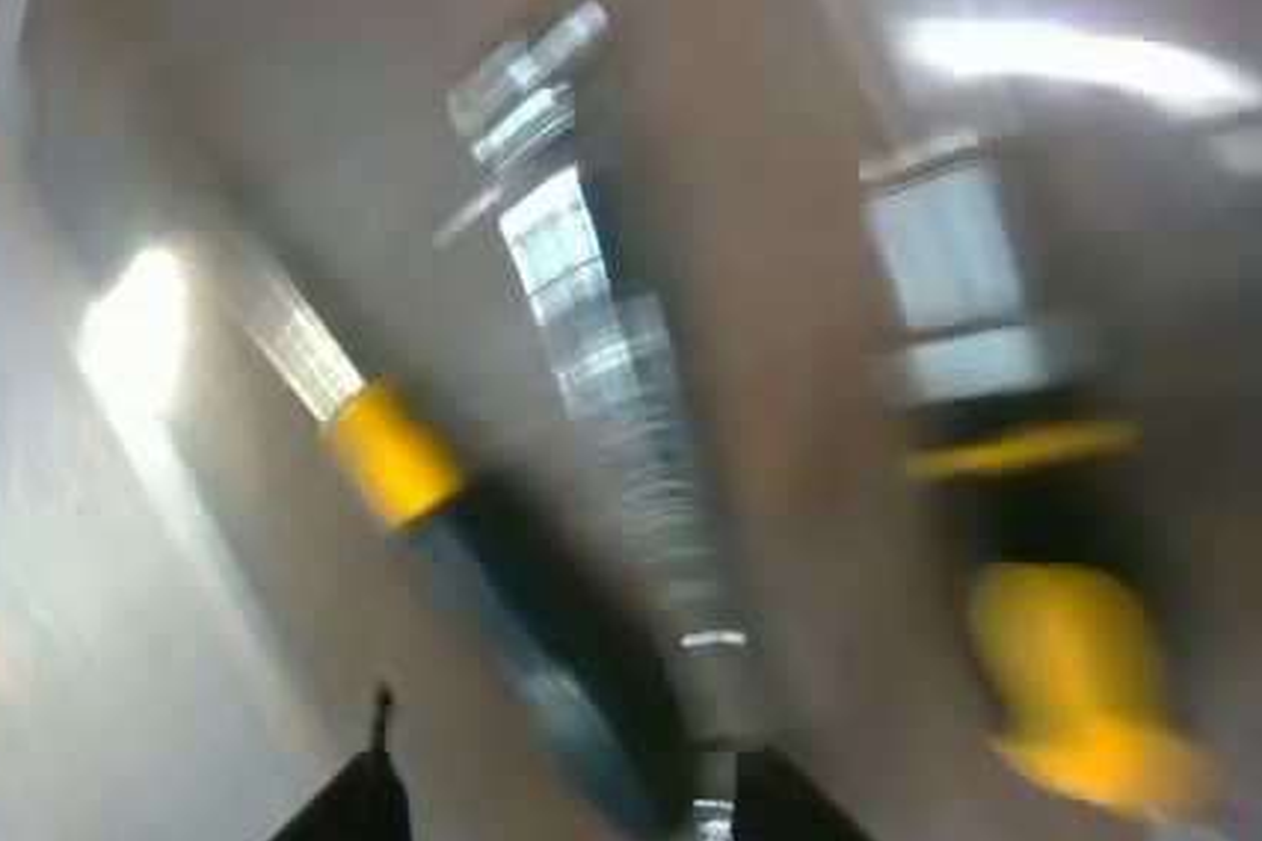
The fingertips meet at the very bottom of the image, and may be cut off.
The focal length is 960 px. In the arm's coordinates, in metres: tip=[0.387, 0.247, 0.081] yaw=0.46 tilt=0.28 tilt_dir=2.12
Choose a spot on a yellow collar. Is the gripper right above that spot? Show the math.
Yellow collar: pixel (398, 460)
Spot straight below the gripper: (579, 583)
Offset right in the picture ≈ -0.035 m
Offset up in the picture ≈ 0.024 m
Picture right, in the arm's axes = (cos(yaw), sin(yaw)) = (cos(0.46), sin(0.46)) = (0.896, 0.444)
Picture up, in the arm's axes = (-sin(yaw), cos(yaw)) = (-0.444, 0.896)
Move = offset right × picture right + offset up × picture up = -0.035 × (0.896, 0.444) + 0.024 × (-0.444, 0.896) = (-0.042, 0.006) m
Target = tip + move = (0.387, 0.247) + (-0.042, 0.006) = (0.345, 0.253) m
Distance to move = √((-0.042)² + 0.006²) = 0.042 m
Lined up (within 0.02 m)? 0.042 ≥ 0.02, so no
